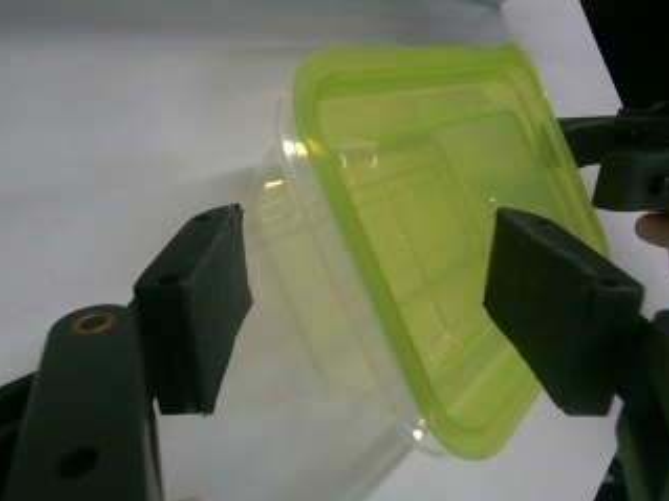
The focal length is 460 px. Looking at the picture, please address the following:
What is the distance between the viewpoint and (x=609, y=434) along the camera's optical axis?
27.1 centimetres

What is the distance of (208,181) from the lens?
0.140 m

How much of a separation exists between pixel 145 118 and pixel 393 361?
0.321 feet

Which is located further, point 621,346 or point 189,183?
point 189,183

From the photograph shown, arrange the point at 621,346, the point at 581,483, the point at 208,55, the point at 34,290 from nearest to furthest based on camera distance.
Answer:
the point at 621,346
the point at 34,290
the point at 208,55
the point at 581,483

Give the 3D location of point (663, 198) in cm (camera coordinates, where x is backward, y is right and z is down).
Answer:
(-18.1, 13.3, -2.1)

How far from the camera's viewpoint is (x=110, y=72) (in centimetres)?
12.9

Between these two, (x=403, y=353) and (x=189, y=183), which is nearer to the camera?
(x=403, y=353)

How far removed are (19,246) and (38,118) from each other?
34 millimetres

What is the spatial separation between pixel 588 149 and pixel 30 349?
240 mm

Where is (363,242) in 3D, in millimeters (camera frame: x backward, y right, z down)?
(-105, 7, -2)

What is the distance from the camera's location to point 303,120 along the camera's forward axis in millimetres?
105

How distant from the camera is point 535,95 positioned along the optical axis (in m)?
0.192

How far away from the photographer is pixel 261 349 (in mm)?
136

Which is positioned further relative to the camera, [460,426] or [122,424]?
[460,426]

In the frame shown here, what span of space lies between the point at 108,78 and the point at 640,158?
18.7 cm

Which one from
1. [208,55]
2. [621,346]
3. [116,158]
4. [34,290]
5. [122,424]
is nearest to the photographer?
[122,424]

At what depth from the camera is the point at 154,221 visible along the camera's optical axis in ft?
0.413

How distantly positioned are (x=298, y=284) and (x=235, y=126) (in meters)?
0.057

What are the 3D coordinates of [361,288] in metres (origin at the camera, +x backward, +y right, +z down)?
(-0.106, 0.006, 0.009)

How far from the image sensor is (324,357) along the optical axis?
15.0cm

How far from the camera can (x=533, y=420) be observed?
221 mm

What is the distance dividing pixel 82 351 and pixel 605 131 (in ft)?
0.798
